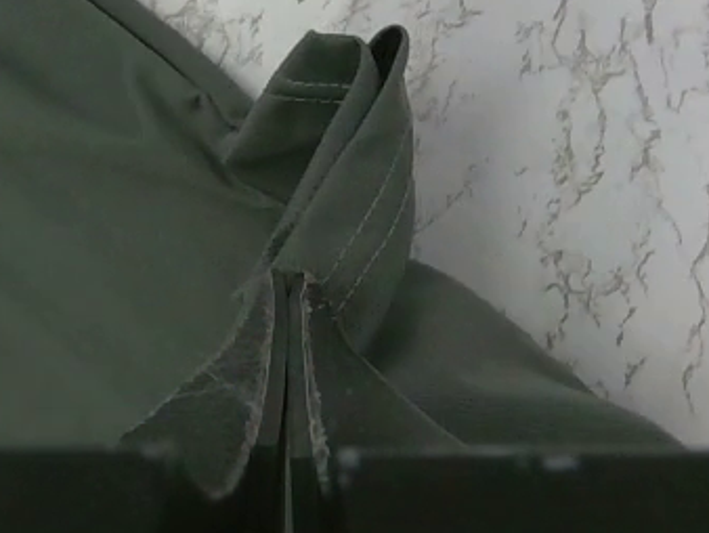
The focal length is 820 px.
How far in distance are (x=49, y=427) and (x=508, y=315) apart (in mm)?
144

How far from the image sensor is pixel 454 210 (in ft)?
0.850

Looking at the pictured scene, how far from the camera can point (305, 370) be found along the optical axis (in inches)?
4.10

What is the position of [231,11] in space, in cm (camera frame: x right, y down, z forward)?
(-4.2, -8.6, 26.9)

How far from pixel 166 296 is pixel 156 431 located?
17.5cm

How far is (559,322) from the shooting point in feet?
0.834

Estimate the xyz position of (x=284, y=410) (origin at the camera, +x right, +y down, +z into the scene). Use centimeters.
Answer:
(-0.8, 1.6, 9.3)

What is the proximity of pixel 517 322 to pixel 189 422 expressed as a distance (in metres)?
0.180

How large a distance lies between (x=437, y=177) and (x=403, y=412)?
0.576ft

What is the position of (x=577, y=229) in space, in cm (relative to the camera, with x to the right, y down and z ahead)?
(6.9, -1.2, 25.8)

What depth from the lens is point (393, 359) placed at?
0.247 metres

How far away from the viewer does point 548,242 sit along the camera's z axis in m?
0.257

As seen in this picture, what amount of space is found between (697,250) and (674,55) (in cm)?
6.4

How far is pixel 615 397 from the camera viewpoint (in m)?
0.251

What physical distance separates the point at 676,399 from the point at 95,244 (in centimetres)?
18.3

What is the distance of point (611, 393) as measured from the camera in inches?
9.88

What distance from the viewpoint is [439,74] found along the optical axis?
0.872ft

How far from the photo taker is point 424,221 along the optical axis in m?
0.259
